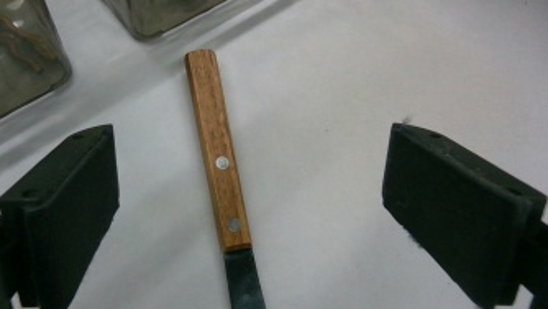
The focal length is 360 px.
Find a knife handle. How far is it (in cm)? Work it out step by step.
Position in the image: (200, 59)
Endpoints: (199, 52), (236, 249)
Span in pixels = √((236 − 199)² + (249 − 52)²) = 200 px
True span ≈ 9.7 cm
Distance = focal length × true span / span in pixels = 360 × 9.7 / 200 = 17.5 cm
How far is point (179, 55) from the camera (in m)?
0.198
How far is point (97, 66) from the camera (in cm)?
18.8
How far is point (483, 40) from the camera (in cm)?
23.3
